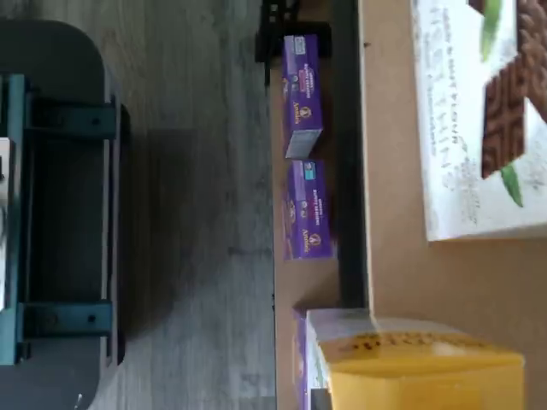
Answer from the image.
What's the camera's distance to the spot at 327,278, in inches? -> 36.1 in
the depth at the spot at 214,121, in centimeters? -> 100.9 cm
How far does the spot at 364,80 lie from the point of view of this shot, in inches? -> 10.9 in
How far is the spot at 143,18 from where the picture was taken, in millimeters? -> 1023 mm
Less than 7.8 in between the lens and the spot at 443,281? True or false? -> false
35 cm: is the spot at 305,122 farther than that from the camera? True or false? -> true
